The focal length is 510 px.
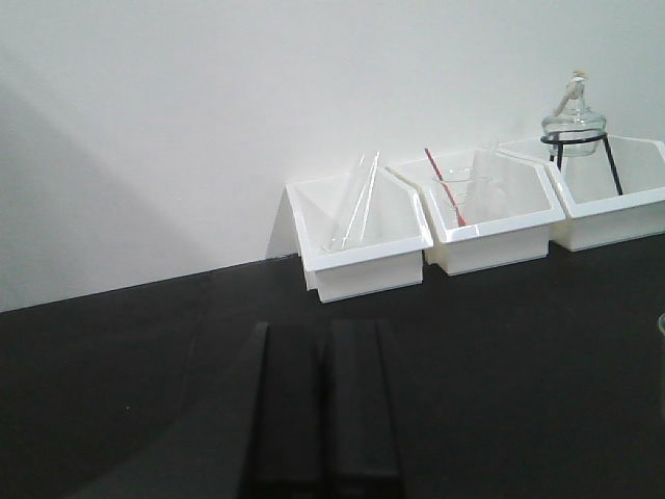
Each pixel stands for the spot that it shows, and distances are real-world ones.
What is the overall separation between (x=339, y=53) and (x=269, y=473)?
0.731 meters

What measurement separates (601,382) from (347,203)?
447 mm

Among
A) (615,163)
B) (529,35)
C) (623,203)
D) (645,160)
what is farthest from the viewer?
(529,35)

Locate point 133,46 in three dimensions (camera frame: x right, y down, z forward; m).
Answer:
(-0.255, -0.245, 0.701)

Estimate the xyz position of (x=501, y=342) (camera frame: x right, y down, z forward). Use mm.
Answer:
(166, 107, 475)

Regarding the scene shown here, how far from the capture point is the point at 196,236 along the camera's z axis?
0.781 m

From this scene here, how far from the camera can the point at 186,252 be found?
785 millimetres

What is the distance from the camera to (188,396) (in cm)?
47.8

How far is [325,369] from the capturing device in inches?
3.76

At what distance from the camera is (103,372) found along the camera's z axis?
54.8 cm

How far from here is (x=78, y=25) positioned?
0.684 metres

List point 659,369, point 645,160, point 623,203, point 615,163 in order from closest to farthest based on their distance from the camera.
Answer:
point 659,369 < point 623,203 < point 645,160 < point 615,163

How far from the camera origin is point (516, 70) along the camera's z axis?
79.0cm

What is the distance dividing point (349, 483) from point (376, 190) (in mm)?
693

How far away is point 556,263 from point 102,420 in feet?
1.679

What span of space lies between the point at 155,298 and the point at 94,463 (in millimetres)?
319

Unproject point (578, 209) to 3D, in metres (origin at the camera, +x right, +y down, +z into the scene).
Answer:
(0.297, -0.020, 0.597)

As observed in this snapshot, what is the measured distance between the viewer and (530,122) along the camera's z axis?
800 mm

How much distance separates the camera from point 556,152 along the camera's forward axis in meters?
0.666

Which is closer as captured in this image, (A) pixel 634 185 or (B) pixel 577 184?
(A) pixel 634 185

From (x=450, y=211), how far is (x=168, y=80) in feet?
1.466

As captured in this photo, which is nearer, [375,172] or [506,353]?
[506,353]

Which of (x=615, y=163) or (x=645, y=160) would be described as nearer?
(x=645, y=160)
